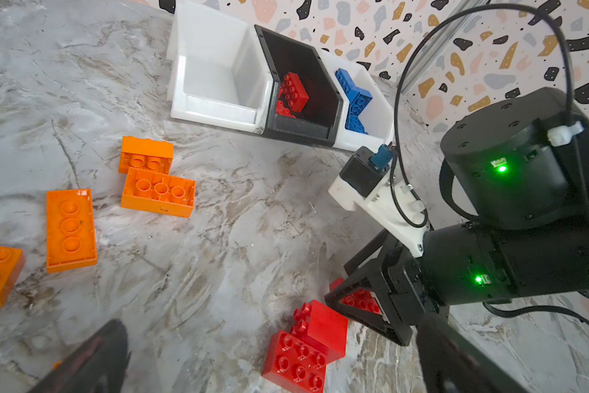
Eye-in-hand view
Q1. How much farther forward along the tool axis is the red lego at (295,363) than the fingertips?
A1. Still 8.9 cm.

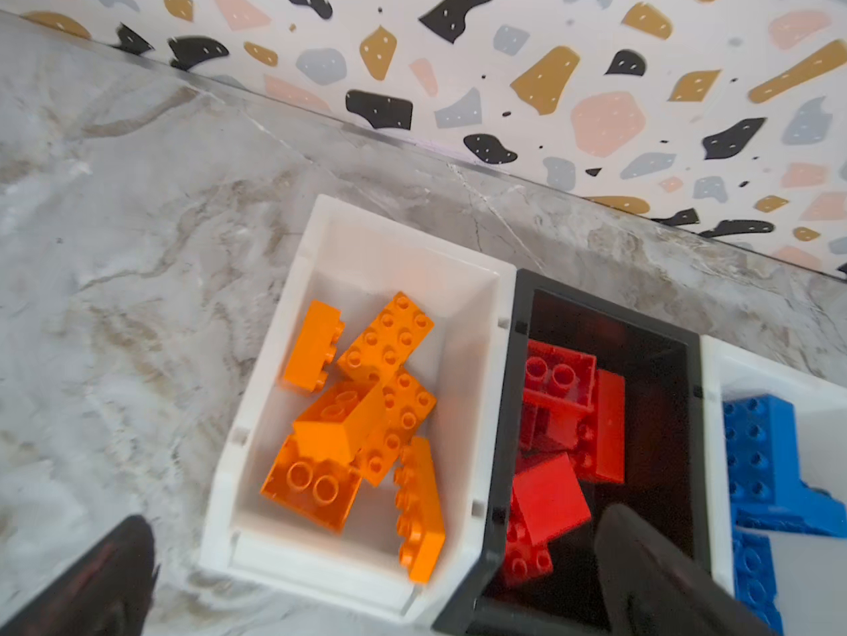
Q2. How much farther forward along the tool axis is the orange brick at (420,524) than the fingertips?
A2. Still 8.7 cm.

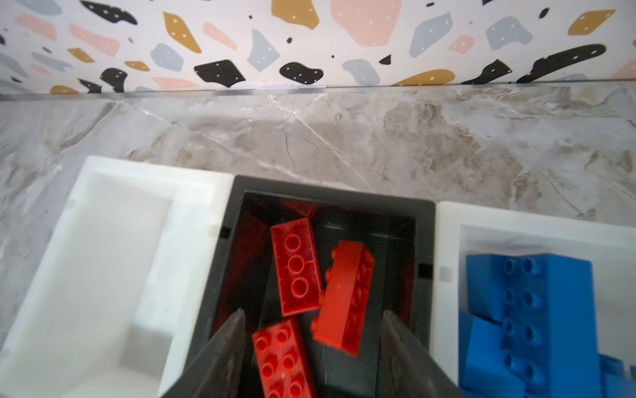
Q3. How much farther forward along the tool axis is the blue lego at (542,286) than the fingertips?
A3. Still 2.1 cm.

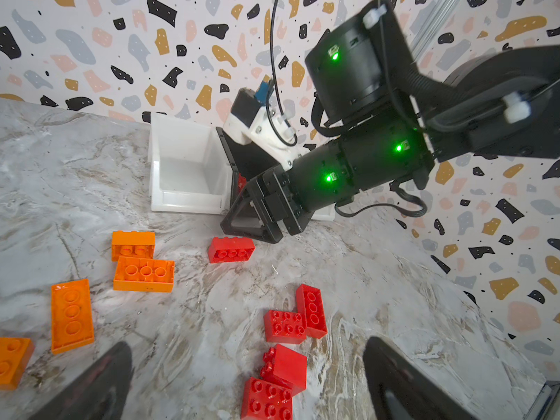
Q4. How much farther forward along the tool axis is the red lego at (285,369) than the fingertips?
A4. Still 9.7 cm.

